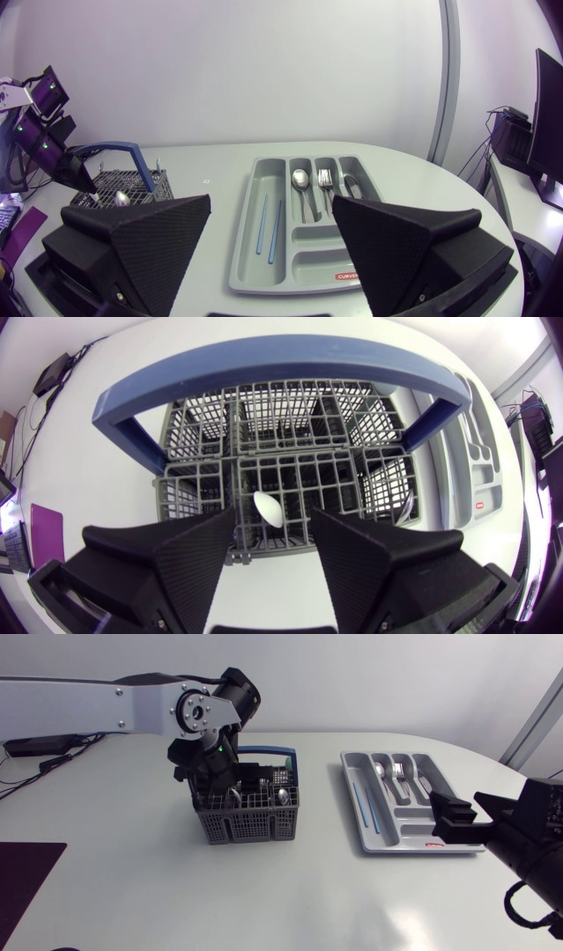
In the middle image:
In this image, the depth of the spoon located at <267, 508> is roughly 13 centimeters.
In this image, the depth of the surface at <132, 521> is roughly 24 centimeters.
In this image, the depth of the surface at <426, 525> is roughly 24 centimeters.
In this image, the depth of the surface at <280, 581> is roughly 22 centimeters.
In this image, the depth of the surface at <234, 497> is roughly 14 centimeters.
In this image, the depth of the surface at <148, 369> is roughly 6 centimeters.
Judging by eye, the surface at <173, 424> is 16 centimeters from the camera.
